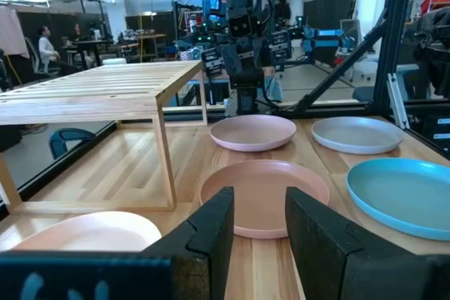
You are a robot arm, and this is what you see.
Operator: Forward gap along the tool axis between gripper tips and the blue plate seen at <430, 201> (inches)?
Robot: Something like 9.2 in.
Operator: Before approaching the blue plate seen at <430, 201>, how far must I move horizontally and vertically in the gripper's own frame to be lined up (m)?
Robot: The in-plane displacement from the gripper axis to the blue plate seen at <430, 201> amounts to 0.258 m right and 0.137 m down.
